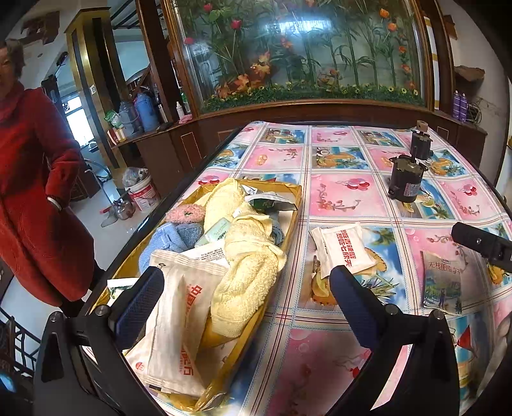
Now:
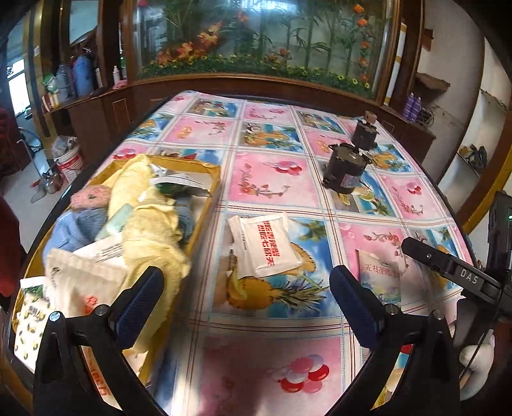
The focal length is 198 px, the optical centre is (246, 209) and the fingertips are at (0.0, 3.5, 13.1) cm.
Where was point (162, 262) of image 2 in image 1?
[261, 256]
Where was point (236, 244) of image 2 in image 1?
[318, 250]
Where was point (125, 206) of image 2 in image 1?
[222, 219]
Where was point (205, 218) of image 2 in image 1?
[293, 227]
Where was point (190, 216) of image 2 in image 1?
[279, 227]
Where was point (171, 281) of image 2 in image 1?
[267, 273]
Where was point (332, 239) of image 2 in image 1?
[400, 243]
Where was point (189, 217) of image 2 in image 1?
[279, 228]
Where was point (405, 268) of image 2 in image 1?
[465, 266]
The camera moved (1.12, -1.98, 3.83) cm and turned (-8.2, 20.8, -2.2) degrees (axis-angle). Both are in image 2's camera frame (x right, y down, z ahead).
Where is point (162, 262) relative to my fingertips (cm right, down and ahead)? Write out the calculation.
Same point in image 1: (261, 256)
Lens distortion: too large to triangulate
Depth by eye: about 11.6 cm
Right of the camera: about -5.4 cm
Down from the camera: about 3.4 cm
From the fingertips = (right, down, depth) - fingertips = (-5.4, 3.4, 11.6) - (0.0, 3.5, 13.1) = (-5.4, -0.1, -1.5) cm
Would closing now pinch that exact spot? no
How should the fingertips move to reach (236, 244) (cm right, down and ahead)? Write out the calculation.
Same point in image 1: (318, 250)
Lens distortion: too large to triangulate
Depth by eye: about 21.4 cm
Right of the camera = (x - centre x) * depth / focal length = (236 - 246) * 21.4 / 198 = -1.1 cm
Down from the camera = (y - centre y) * depth / focal length = (244 - 209) * 21.4 / 198 = 3.8 cm
From the fingertips = (right, down, depth) - fingertips = (-1.1, 3.8, 21.4) - (0.0, 3.5, 13.1) = (-1.1, 0.3, 8.3) cm
Would closing now pinch that exact spot? no
